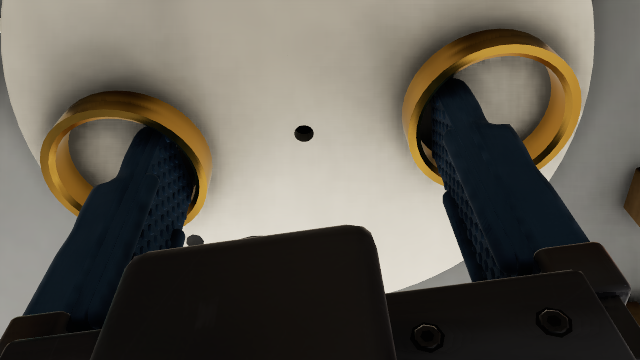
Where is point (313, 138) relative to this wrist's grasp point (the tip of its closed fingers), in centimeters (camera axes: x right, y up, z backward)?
(0.3, 0.0, -0.4)

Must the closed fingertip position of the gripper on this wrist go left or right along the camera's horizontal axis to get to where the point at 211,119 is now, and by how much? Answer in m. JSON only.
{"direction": "left", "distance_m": 0.031}

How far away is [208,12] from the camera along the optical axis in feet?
0.439

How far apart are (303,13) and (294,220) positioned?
81 millimetres

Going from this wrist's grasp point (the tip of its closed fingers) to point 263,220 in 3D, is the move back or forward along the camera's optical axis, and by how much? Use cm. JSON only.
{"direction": "forward", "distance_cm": 2.7}

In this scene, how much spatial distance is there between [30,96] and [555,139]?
0.169 meters

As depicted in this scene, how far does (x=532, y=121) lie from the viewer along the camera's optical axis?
0.159 m

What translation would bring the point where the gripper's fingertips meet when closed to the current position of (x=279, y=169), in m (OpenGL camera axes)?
(-0.009, -0.010, -0.011)

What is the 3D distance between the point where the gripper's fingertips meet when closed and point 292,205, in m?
0.033

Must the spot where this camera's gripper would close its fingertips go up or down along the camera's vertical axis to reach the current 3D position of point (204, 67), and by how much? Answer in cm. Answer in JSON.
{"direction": "up", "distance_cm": 2.1}

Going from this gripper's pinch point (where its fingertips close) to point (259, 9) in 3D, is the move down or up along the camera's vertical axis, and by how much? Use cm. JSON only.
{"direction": "up", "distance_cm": 3.5}

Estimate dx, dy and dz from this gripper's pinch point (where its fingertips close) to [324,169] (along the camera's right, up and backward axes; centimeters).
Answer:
(0.7, -1.0, -1.2)

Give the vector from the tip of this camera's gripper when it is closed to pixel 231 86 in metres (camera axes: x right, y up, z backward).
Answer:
(-0.023, 0.016, 0.009)

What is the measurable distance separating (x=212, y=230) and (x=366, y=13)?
0.103 m

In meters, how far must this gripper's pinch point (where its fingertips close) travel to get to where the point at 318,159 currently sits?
0.012

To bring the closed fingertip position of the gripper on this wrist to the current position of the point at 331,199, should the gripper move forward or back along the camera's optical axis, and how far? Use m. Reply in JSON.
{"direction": "forward", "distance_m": 0.021}

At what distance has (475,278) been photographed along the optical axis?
11.4 centimetres

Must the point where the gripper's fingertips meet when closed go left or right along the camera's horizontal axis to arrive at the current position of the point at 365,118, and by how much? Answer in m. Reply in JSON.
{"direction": "right", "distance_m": 0.021}

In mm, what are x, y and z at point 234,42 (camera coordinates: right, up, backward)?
(-26, 41, -139)

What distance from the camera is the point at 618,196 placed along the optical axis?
21.5cm
